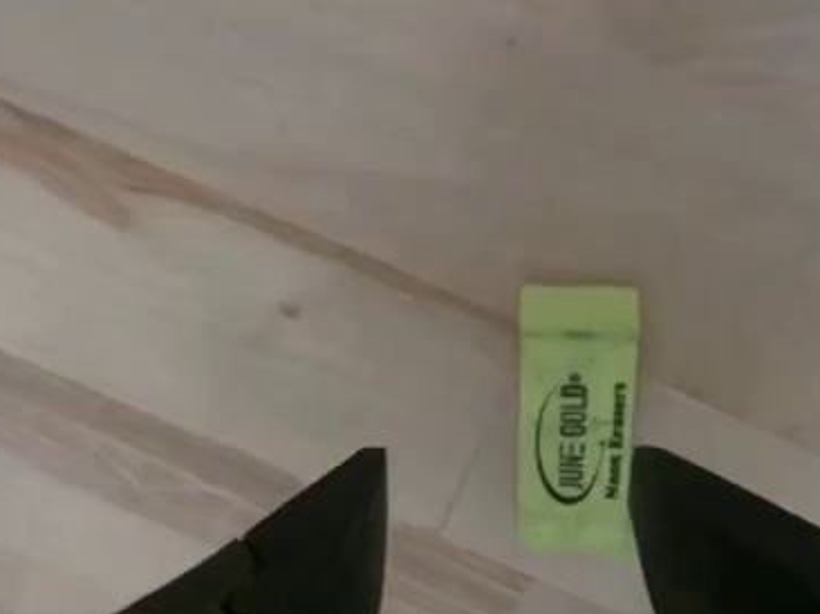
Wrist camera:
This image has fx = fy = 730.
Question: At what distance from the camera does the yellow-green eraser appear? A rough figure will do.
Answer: 0.13 m

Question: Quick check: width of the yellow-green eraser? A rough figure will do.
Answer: 0.02 m

